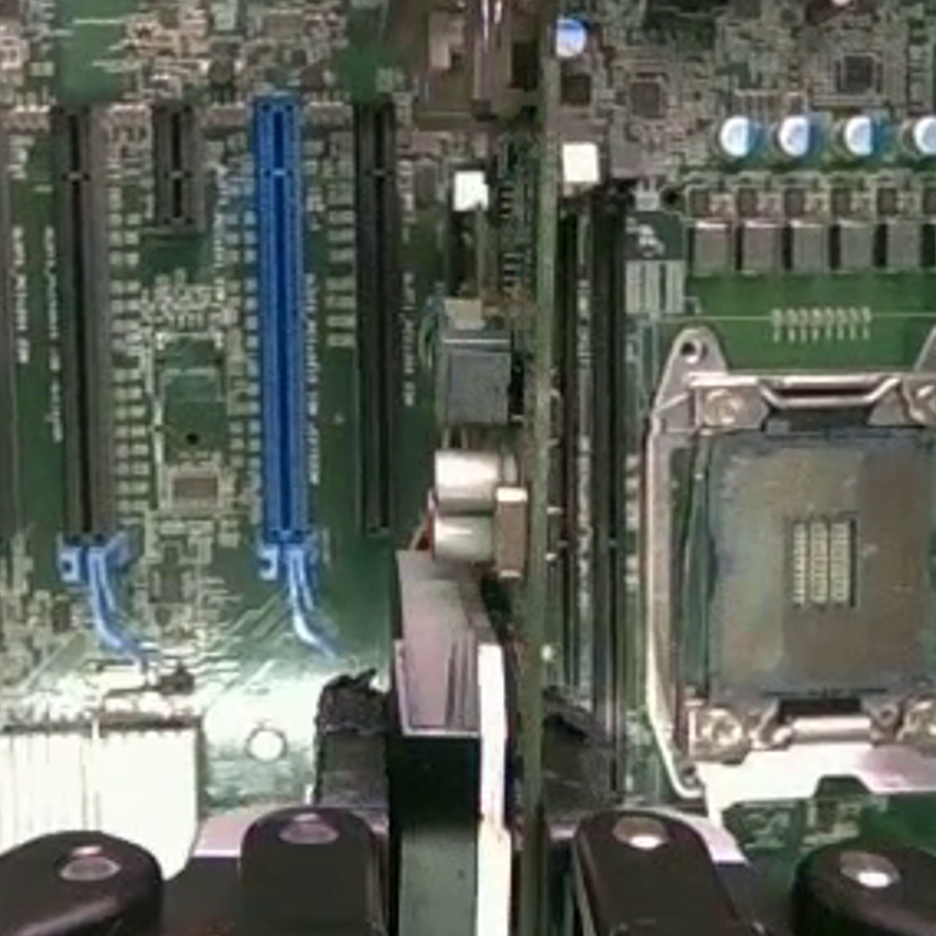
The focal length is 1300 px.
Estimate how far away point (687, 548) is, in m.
0.279
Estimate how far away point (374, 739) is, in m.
0.134
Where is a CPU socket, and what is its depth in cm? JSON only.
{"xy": [822, 545], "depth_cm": 28.1}
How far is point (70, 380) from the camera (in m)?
0.268
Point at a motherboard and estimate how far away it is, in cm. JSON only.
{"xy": [848, 149], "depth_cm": 27.0}
